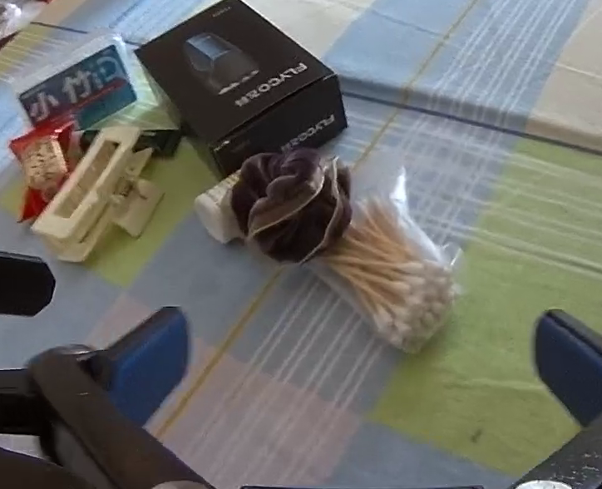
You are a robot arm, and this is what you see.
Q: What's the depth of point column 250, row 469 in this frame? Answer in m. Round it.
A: 0.24 m
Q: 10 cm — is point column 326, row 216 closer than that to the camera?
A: no
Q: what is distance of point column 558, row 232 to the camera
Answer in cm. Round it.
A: 27 cm
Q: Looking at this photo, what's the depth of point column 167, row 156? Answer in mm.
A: 373 mm
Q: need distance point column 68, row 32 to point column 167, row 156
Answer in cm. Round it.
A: 23 cm
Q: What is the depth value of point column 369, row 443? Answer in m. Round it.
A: 0.24 m
